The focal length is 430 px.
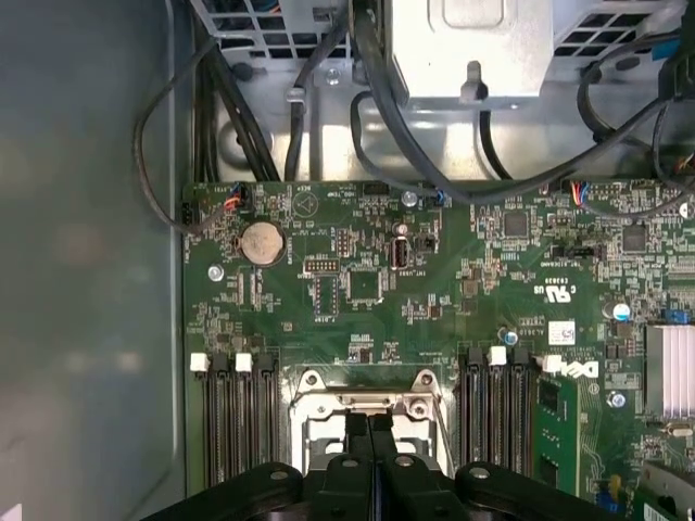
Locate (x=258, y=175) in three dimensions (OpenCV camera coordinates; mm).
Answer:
(-43, -46, 218)

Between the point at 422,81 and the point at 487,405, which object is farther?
the point at 487,405

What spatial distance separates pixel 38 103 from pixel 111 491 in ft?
0.420

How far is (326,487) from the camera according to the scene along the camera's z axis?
0.099 metres

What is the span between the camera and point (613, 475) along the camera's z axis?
201 mm

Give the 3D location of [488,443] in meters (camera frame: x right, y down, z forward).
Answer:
(0.069, 0.086, 0.206)

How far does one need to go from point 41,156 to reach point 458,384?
18.8 centimetres

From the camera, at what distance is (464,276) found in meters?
0.209

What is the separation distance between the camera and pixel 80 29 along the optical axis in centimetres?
13.4

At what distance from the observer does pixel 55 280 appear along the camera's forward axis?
122mm

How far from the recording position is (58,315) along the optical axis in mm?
123

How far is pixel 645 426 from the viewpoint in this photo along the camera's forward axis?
208 millimetres

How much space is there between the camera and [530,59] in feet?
0.416

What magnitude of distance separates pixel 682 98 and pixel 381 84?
11.7cm

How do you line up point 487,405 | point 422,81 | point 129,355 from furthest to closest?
point 487,405 > point 129,355 > point 422,81

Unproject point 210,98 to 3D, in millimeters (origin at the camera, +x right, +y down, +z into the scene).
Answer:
(-70, -87, 223)

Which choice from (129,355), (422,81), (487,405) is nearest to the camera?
(422,81)

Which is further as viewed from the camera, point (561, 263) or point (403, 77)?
point (561, 263)

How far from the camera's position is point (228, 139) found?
0.736 feet

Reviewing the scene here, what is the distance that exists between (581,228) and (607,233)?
1.3 centimetres

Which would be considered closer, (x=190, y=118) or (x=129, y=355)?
(x=129, y=355)

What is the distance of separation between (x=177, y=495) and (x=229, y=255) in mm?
118

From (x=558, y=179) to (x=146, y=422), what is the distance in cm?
21.6
